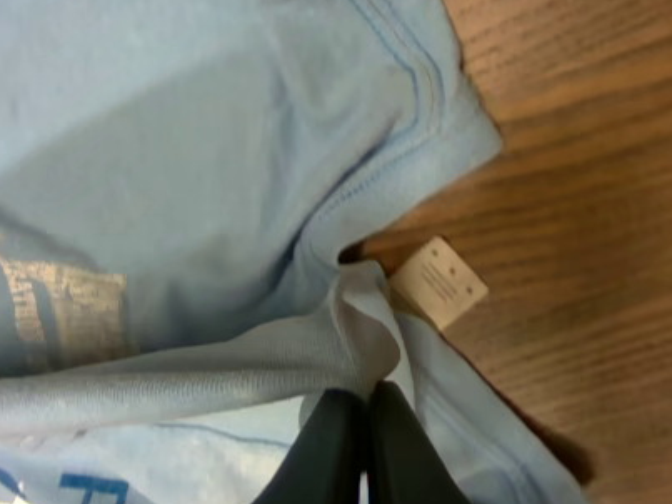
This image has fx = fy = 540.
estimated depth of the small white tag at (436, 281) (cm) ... 19.0
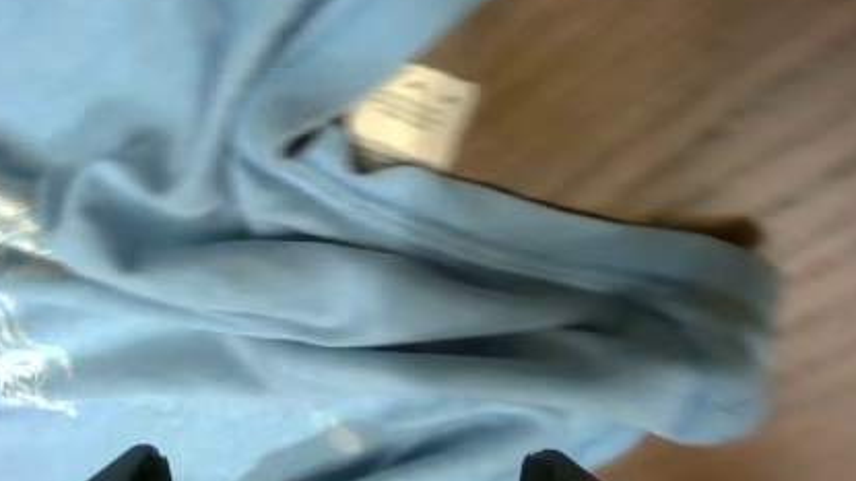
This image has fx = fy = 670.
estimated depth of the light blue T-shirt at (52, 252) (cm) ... 21.5
